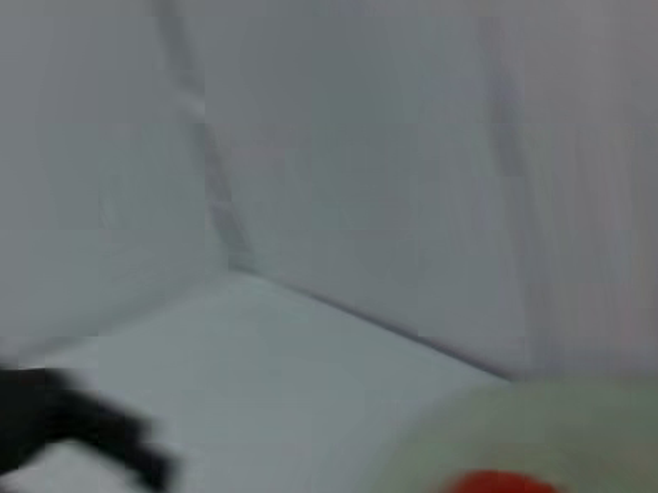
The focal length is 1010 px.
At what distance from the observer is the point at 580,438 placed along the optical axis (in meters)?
0.606

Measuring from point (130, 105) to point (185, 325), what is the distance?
8.94 inches

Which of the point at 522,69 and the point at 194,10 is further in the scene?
the point at 194,10

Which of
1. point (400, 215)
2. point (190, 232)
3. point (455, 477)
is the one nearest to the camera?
point (455, 477)

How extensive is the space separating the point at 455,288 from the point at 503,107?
162 mm

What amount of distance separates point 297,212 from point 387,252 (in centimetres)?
11.2

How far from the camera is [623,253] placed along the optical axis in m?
0.588

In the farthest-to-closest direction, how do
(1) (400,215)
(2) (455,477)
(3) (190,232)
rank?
(3) (190,232), (1) (400,215), (2) (455,477)

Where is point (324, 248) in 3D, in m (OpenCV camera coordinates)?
(-0.004, 0.002, 0.845)

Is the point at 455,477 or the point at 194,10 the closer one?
the point at 455,477

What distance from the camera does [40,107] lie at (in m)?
0.923

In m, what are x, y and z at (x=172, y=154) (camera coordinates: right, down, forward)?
(-0.157, -0.093, 1.005)

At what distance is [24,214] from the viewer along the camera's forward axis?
3.083ft

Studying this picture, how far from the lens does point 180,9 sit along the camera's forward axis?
863mm

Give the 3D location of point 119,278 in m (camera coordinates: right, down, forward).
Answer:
(-0.210, 0.032, 1.009)

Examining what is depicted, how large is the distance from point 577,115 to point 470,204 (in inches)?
4.81

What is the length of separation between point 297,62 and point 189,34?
0.151 m

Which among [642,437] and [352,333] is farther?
[352,333]

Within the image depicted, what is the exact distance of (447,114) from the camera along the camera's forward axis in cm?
65.8

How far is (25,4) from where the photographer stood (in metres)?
0.893

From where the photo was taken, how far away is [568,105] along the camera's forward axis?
22.62 inches

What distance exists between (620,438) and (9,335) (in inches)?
23.19

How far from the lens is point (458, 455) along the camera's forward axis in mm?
598
